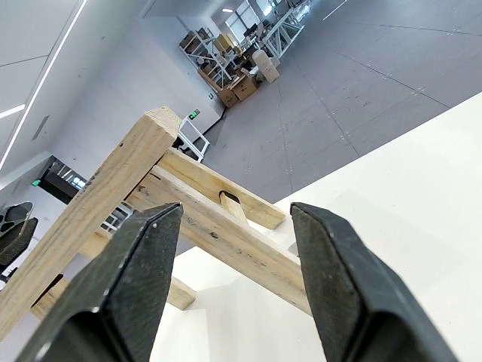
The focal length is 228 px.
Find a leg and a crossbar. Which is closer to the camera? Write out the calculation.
Leg: pixel (99, 196), depth ≈ 16.3 cm
Crossbar: pixel (226, 235), depth ≈ 19.1 cm
Depths: 16.3 < 19.1
Closer: leg
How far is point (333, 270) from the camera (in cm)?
6.3
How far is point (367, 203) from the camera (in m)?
0.305
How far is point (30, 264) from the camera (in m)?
0.178
